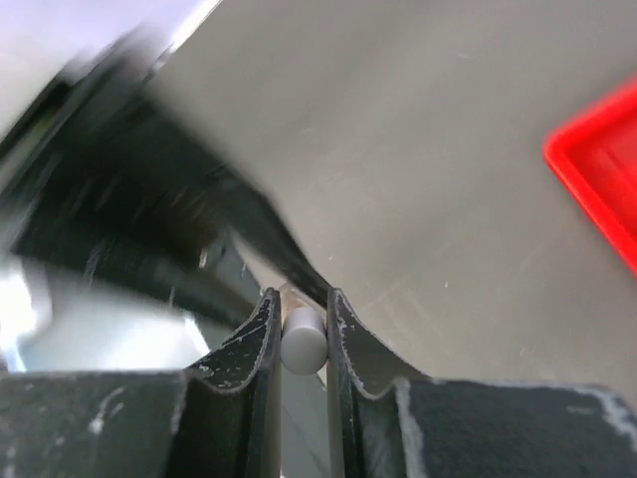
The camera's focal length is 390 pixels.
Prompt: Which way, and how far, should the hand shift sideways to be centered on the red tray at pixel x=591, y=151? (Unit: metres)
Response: 0.283 metres right

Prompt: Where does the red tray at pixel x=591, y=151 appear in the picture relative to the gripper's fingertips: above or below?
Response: above

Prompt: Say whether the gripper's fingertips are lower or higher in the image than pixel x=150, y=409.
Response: higher

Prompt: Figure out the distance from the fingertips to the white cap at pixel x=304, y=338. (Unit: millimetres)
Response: 37 millimetres

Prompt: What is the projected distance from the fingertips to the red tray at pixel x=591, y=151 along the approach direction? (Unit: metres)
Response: 0.241 metres

